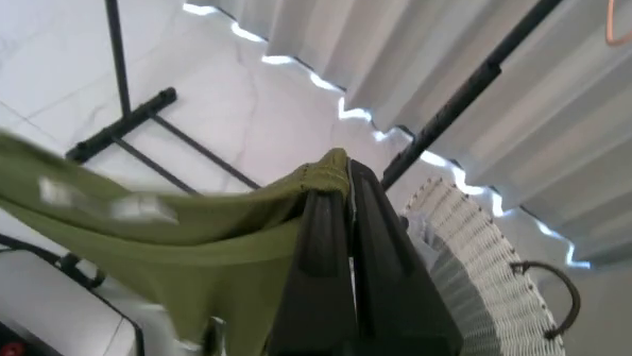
The distance from the camera to the point at (182, 46) minus the distance to the point at (524, 323) comes out to 63.0 centimetres.
The straight-line distance between the point at (182, 46) and the point at (559, 292) is 170.8 centimetres.
A straight line from the point at (218, 188) to the point at (403, 14) would be 81.7 centimetres long.
The distance between the camera and the point at (559, 292) comes out to 126.4 centimetres.
Judging by eye, the point at (218, 188) is 106.3 centimetres from the camera.
In this image, the depth of the point at (403, 14) is roughly 112.4 centimetres.
The straight-line distance between the point at (453, 4) and the point at (390, 9) is 20.2 centimetres.
In camera coordinates, the point at (390, 9) has a depth of 115.9 centimetres.
